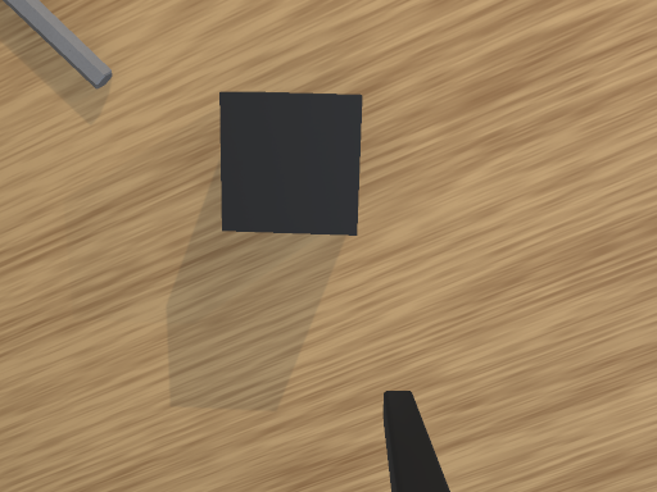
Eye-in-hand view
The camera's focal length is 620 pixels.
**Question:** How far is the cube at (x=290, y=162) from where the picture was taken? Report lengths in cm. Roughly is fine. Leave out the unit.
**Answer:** 21

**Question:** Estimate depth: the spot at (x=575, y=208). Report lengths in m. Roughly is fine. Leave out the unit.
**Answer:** 0.25

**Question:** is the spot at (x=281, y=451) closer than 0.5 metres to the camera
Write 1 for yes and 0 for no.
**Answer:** 1

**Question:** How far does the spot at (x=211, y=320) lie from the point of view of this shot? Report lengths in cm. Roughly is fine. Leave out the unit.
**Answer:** 27

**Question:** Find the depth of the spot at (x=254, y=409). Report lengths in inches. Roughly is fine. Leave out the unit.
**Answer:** 11

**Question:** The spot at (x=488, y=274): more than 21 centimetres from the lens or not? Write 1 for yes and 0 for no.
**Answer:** 1

